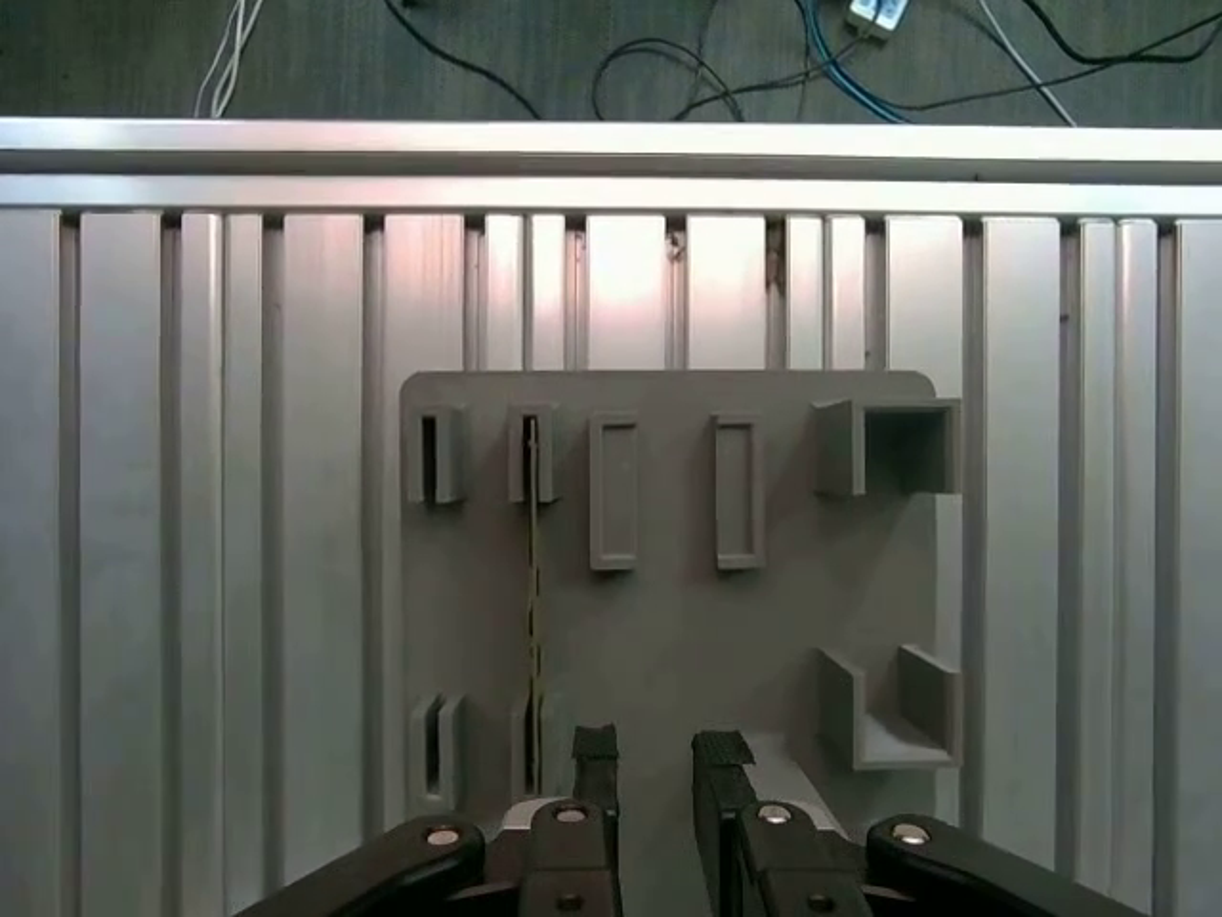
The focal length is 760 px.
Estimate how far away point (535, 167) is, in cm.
30.1
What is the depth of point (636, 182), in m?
0.299
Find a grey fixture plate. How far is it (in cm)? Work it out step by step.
Pixel: (707, 577)
Opposite edges: (405, 644), (932, 641)
Apparent span = √((932 − 405)² + (644 − 641)²) = 527 px
Real span ≈ 20.4 cm
Distance from the camera = focal length × real span / apparent span = 760 × 20.4 / 527 = 29.4 cm
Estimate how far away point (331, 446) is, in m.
0.298
